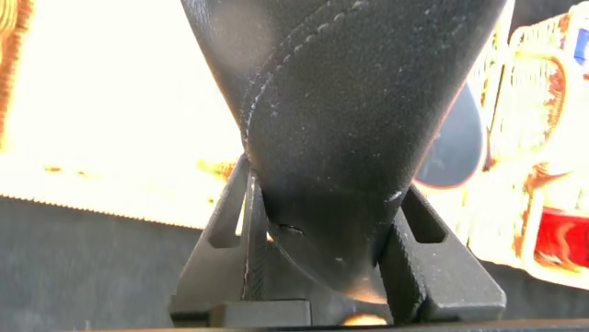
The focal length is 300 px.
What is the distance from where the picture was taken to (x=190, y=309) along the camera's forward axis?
0.200 ft

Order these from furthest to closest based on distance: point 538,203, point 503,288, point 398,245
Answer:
1. point 503,288
2. point 538,203
3. point 398,245

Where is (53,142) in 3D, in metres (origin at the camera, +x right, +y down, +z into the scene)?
(-0.177, -0.017, 0.221)

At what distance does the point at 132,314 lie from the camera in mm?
246

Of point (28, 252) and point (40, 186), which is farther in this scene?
point (28, 252)

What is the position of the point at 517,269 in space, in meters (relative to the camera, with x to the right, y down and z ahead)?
(0.301, 0.138, 0.387)

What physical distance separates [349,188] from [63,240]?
254 mm

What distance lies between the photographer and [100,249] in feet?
0.780

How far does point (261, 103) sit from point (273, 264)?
9.61 inches

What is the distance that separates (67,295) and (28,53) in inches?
7.30

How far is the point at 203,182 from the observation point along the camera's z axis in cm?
25.6

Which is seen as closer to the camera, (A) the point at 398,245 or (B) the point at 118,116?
(A) the point at 398,245

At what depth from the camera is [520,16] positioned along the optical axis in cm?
37.6

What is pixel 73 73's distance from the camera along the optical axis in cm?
22.5

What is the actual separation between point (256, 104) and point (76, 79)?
0.754 ft

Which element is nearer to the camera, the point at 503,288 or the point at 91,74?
the point at 91,74

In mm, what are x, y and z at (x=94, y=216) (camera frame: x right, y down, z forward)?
(-156, 41, 236)

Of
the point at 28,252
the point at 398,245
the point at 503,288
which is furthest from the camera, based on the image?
the point at 503,288

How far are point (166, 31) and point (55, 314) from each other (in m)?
0.240

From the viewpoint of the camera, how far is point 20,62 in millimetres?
214

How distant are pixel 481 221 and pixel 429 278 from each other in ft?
1.154

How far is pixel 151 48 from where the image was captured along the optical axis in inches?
9.49

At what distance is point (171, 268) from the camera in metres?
0.255
